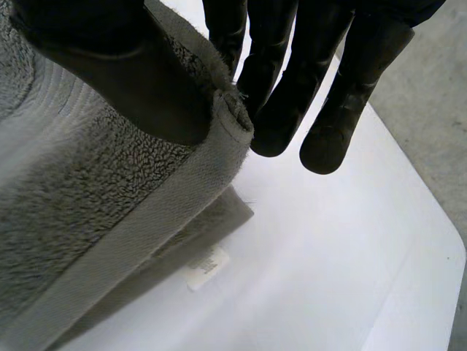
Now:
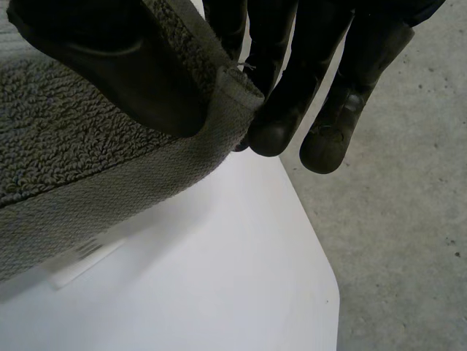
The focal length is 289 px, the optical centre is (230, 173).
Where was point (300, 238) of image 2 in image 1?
[416, 203]
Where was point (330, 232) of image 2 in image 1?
[451, 196]
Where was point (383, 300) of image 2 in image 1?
out of view
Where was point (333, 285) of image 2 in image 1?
[458, 244]
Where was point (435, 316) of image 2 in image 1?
out of view
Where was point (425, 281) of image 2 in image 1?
out of view
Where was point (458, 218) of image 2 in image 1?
out of view
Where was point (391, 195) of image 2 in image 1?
out of view
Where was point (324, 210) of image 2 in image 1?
[442, 176]
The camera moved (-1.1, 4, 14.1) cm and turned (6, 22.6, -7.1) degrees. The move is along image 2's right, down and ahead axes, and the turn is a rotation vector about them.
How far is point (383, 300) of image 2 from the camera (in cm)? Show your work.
In image 1: out of view, so can't triangulate
Depth ≈ 55.0 cm
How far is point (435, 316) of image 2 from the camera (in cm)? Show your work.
In image 1: out of view, so can't triangulate
Depth ≈ 51.9 cm
